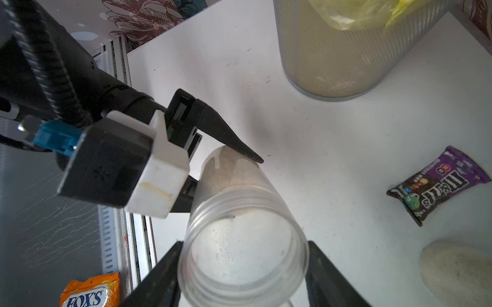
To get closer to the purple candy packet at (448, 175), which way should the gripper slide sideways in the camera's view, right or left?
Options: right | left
right
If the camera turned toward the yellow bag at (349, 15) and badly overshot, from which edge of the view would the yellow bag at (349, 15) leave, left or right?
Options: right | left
left
